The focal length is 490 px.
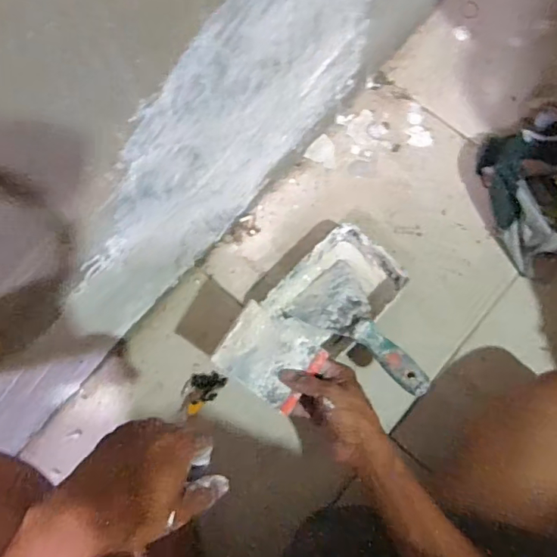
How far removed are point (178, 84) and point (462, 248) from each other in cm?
44.1

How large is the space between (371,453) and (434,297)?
0.273 meters

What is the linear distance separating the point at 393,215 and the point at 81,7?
1.592ft

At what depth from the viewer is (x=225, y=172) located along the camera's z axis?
582 millimetres

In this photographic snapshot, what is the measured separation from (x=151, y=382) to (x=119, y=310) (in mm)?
106

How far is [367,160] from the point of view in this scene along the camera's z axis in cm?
70.8

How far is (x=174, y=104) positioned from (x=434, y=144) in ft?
1.435

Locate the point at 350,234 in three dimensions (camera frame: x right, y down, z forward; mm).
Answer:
(94, -58, 648)

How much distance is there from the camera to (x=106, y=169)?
40.3cm

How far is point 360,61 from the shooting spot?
675mm

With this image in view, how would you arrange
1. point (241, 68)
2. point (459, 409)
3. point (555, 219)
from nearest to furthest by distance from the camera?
1. point (241, 68)
2. point (459, 409)
3. point (555, 219)

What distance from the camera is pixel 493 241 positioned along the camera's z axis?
67.9 cm

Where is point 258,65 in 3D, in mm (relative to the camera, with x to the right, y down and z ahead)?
(-20, -212, 488)

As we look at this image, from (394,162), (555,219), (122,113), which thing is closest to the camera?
(122,113)

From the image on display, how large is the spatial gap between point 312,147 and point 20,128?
46.9 centimetres

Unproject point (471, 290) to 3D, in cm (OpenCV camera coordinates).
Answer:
(25.7, 1.7, 65.5)

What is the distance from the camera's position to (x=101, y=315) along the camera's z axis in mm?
561

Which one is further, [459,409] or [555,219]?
[555,219]

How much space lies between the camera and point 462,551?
1.370 feet

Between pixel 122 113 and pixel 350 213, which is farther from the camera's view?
pixel 350 213

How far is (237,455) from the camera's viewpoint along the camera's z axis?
0.578m

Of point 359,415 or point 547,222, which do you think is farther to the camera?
point 547,222

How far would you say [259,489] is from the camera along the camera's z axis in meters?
0.546
